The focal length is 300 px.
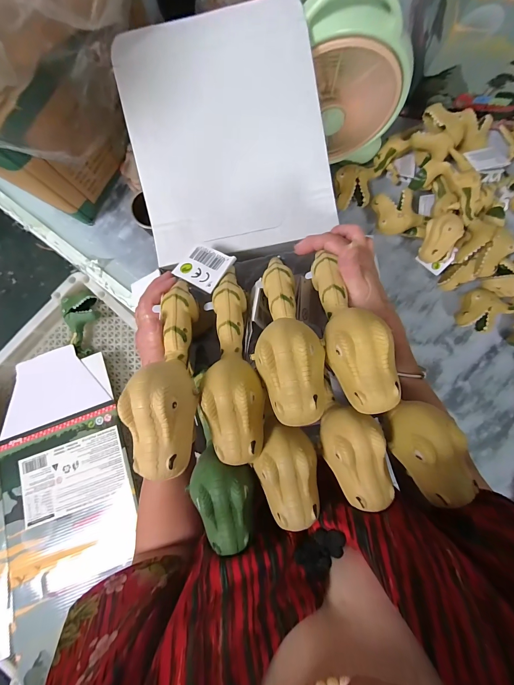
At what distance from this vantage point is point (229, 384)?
0.199 metres

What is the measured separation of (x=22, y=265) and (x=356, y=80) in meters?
1.374

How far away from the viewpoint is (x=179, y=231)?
340 mm

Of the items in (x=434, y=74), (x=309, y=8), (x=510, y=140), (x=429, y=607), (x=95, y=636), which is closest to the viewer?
(x=429, y=607)

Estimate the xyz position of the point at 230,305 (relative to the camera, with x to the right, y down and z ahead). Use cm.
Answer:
(-2.4, -3.4, 27.1)

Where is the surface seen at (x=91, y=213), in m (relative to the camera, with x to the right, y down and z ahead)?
(-0.293, -0.228, 0.526)

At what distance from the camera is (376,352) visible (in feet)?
0.638

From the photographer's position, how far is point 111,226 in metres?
0.544

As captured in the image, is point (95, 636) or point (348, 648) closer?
point (348, 648)

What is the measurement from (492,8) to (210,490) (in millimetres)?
623

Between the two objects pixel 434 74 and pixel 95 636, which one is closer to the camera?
pixel 95 636

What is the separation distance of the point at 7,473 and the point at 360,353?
625mm

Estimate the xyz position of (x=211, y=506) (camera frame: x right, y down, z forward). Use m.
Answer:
(-0.032, 0.115, 0.208)

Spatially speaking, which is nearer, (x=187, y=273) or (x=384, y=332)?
(x=384, y=332)

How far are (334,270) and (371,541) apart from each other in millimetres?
213

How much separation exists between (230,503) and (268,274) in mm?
197

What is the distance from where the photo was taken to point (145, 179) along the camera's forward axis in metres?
0.332

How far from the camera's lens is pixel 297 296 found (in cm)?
30.9

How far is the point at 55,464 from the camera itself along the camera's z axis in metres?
0.512

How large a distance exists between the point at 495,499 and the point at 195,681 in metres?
0.245

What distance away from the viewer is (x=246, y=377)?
0.210 meters

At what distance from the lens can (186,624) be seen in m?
0.183

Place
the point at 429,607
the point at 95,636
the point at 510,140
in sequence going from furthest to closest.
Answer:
1. the point at 510,140
2. the point at 95,636
3. the point at 429,607
